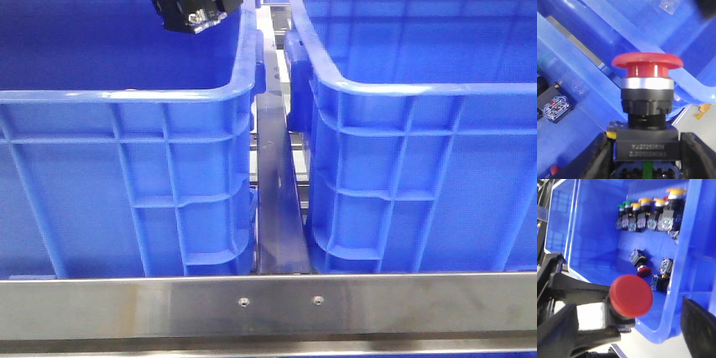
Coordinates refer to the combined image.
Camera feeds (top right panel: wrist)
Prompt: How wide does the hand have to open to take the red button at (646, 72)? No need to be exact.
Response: 11 mm.

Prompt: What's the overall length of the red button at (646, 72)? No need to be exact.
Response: 35 mm.

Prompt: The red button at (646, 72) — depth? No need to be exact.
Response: 101 mm.

